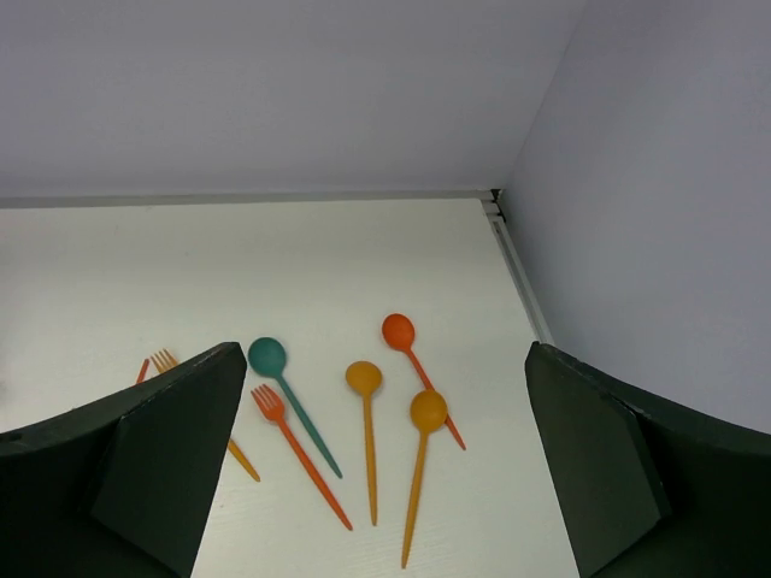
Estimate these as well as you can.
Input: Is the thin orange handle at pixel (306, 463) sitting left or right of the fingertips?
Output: Left.
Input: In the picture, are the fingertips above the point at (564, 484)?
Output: Yes.
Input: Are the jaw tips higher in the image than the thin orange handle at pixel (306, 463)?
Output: Yes.
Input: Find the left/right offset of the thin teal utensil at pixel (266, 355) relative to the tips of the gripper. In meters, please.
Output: 0.130 m left.
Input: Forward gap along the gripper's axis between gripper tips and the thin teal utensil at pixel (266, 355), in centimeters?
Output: Roughly 20.8 cm.
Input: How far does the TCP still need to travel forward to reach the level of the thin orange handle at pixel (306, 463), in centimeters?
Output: Roughly 9.7 cm.
